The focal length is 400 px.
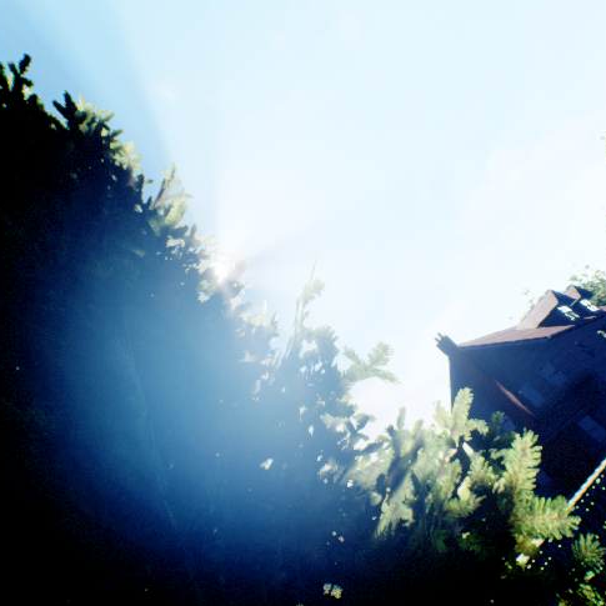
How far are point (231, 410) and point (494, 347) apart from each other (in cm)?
2829

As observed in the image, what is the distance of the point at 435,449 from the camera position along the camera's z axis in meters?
3.14

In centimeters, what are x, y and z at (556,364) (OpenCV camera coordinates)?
(1581, 386, 2480)

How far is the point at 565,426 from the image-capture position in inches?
975

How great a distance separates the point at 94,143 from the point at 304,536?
4.82m

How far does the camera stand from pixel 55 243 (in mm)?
4042

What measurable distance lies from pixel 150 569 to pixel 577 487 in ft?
94.6

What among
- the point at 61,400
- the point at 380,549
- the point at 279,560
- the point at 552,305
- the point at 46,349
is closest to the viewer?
the point at 380,549

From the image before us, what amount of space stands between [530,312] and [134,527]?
35972mm

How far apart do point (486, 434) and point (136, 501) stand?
235cm

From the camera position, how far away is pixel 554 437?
24.8m

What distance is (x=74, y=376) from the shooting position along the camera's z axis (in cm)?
262

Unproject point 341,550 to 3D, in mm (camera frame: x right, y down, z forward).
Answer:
(283, 1826, 2908)

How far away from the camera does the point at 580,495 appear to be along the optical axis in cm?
1482

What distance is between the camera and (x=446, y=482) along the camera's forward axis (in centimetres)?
176

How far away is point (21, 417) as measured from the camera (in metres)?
2.45

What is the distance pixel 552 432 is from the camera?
24245 mm

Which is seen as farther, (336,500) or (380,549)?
(336,500)

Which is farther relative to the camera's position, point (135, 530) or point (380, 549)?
point (135, 530)

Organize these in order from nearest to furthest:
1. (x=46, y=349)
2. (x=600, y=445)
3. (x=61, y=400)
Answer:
(x=46, y=349), (x=61, y=400), (x=600, y=445)

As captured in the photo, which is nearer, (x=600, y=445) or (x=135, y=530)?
(x=135, y=530)

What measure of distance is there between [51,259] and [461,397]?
3289 mm

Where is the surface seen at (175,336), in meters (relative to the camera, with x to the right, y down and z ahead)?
(-0.99, 0.27, 3.10)
